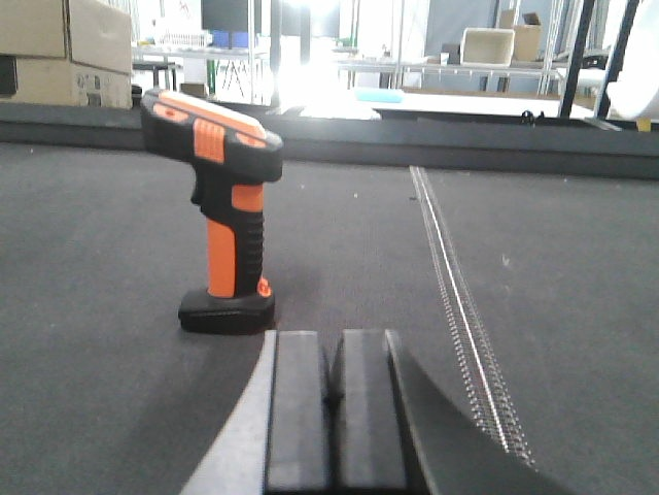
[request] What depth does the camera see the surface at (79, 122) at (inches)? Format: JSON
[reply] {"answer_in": 39.7}
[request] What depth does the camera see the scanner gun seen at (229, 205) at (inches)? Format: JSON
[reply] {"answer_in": 15.3}
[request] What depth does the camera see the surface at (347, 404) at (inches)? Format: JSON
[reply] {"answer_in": 3.6}
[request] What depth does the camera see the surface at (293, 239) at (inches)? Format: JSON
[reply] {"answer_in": 24.4}
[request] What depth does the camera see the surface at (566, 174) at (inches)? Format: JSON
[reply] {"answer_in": 37.6}
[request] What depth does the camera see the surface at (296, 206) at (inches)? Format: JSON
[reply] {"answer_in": 28.9}
